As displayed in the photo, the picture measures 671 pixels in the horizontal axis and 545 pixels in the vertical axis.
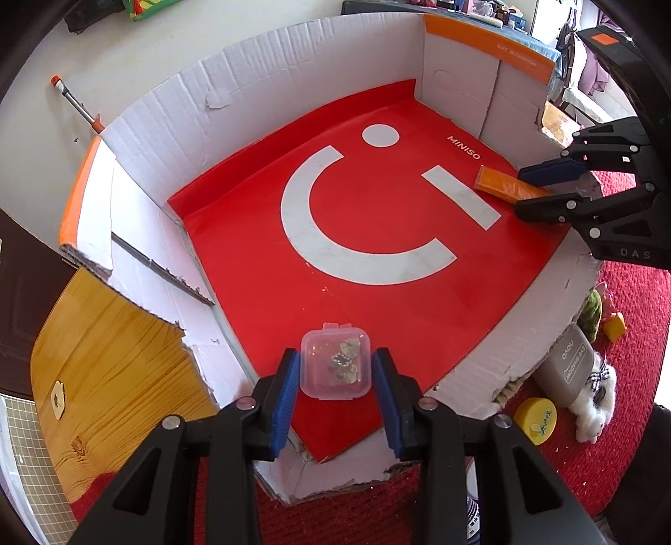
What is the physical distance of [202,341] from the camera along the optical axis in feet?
0.360

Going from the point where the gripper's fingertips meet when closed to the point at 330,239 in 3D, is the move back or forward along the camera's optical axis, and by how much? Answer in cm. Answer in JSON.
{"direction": "forward", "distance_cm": 2.8}

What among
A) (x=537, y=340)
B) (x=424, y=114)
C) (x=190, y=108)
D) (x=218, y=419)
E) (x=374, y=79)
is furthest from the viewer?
(x=424, y=114)

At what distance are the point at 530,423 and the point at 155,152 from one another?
282mm

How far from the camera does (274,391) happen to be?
3.31 inches

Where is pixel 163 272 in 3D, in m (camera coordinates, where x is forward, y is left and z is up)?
(0.109, 0.087, 0.009)

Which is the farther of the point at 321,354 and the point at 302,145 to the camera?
the point at 302,145

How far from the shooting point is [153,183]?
13.5cm

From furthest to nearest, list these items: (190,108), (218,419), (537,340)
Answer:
1. (190,108)
2. (537,340)
3. (218,419)

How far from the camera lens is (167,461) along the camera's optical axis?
0.046 metres

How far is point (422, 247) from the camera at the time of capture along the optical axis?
150 mm

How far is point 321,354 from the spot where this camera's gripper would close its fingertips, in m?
0.016

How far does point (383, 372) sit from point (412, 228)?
9.8 cm

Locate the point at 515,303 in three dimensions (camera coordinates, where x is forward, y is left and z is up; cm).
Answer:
(12.8, -10.8, -0.7)

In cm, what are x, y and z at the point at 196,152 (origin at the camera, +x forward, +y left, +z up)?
(14.2, 9.8, 9.8)

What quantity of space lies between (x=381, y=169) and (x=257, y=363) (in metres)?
0.159

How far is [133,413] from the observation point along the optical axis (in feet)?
0.439

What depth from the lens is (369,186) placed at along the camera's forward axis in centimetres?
17.1

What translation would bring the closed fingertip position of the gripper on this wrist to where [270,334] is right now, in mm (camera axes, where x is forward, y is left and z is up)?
(10, 37, 10)

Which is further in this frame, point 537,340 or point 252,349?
point 252,349

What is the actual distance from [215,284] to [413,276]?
124mm

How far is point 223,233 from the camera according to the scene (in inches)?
6.64

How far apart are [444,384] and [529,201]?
13.2cm

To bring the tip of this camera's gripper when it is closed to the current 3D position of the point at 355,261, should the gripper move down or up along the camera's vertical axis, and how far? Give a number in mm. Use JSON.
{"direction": "up", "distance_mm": 52}

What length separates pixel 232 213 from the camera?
17.4 centimetres

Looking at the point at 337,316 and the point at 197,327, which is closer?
the point at 197,327

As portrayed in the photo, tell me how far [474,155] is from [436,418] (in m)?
0.207
